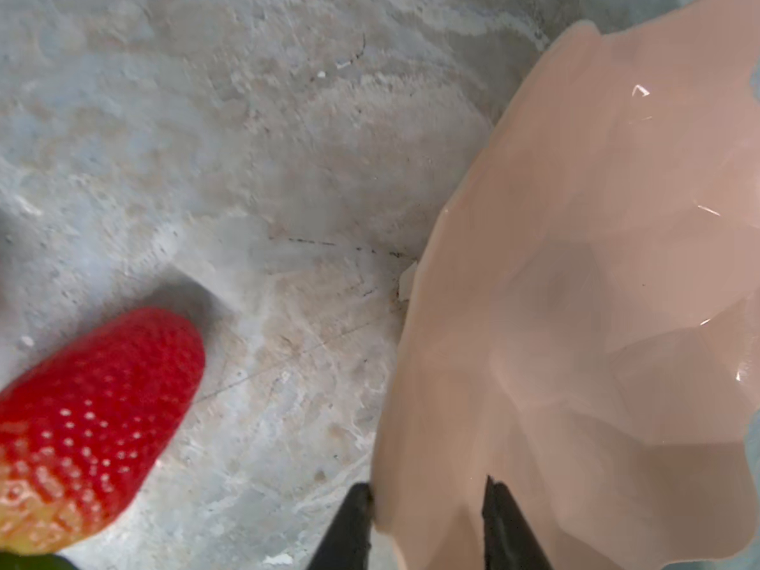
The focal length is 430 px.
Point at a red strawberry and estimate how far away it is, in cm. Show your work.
Position in the image: (56, 455)
Edges: (34, 368), (134, 496)
Size in pixels = sqrt((134 - 34)**2 + (496 - 368)**2) = 162 px
True size ~ 3.9 cm
Distance = focal length * true size / size in pixels = 430 * 3.9 / 162 = 10.4 cm
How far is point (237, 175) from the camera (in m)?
0.134
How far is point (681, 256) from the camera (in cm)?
23.5
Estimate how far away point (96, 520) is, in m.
0.108
